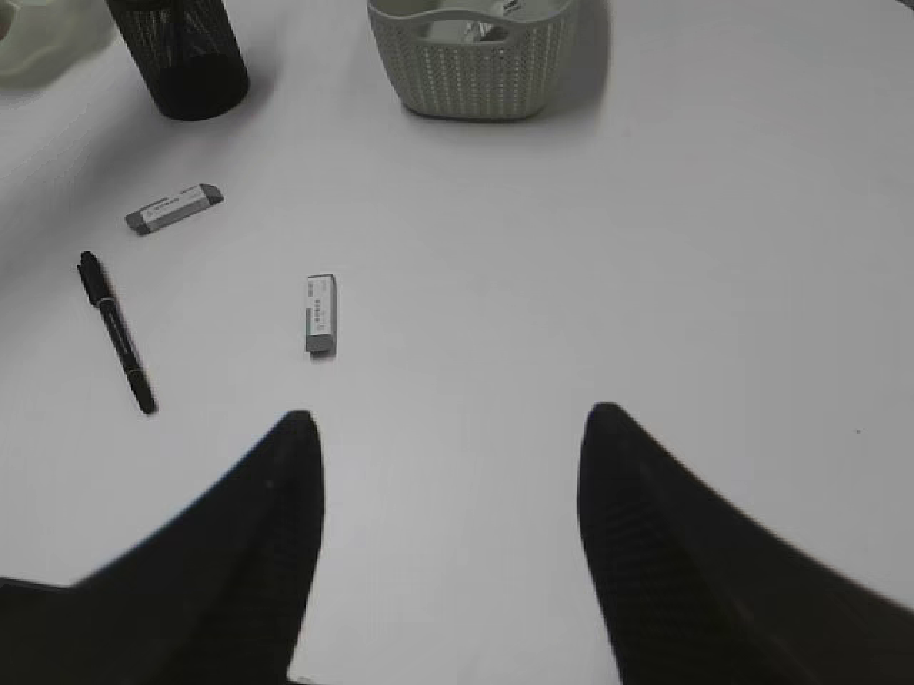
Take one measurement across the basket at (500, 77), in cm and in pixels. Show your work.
Actual span ≈ 12.9 cm
Edge pixels: (383, 59), (566, 59)
Span in the image = 566 - 383 = 183 px
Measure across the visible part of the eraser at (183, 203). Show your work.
Actual span ≈ 6.3 cm
Edge pixels: (130, 227), (217, 188)
Span in the image = √((217 - 130)² + (227 - 188)²) = 95 px
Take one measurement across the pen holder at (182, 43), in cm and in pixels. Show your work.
Actual span ≈ 7.4 cm
Edge pixels: (139, 68), (230, 27)
Span in the image = √((230 - 139)² + (68 - 27)²) = 100 px
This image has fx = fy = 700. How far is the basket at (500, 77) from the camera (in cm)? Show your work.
Distance = focal length · actual span / span in the image = 700 · 12.9 / 183 = 49.3 cm
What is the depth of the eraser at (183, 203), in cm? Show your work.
Distance = focal length · actual span / span in the image = 700 · 6.3 / 95 = 46.4 cm
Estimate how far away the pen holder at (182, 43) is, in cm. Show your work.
Distance = focal length · actual span / span in the image = 700 · 7.4 / 100 = 51.8 cm
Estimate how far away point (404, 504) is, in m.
0.356
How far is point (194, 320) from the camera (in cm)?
43.3
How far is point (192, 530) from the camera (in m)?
0.081
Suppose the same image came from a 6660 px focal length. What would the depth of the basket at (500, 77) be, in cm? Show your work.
Distance = focal length · actual span / span in the image = 6660 · 12.9 / 183 = 469.5 cm
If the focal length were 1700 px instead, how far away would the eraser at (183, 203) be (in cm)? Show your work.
Distance = focal length · actual span / span in the image = 1700 · 6.3 / 95 = 112.7 cm
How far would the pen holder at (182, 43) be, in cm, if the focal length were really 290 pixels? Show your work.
Distance = focal length · actual span / span in the image = 290 · 7.4 / 100 = 21.5 cm
